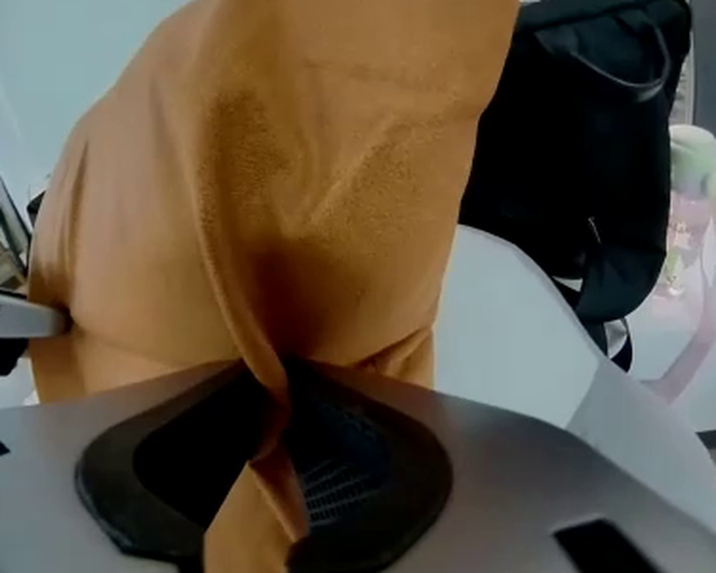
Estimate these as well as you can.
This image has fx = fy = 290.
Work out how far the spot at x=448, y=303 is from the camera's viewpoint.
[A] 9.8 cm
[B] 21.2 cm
B
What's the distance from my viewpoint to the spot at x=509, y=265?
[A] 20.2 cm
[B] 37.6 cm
A
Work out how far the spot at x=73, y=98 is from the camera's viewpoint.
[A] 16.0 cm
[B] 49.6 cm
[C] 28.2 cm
B
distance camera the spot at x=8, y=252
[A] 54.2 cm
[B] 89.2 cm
B
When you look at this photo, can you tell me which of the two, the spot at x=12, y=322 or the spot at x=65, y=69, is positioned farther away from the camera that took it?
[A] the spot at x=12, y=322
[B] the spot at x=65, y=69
B
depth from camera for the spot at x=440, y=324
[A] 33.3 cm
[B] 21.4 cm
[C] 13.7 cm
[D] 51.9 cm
B
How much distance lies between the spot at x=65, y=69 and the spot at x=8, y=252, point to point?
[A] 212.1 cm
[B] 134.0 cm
B
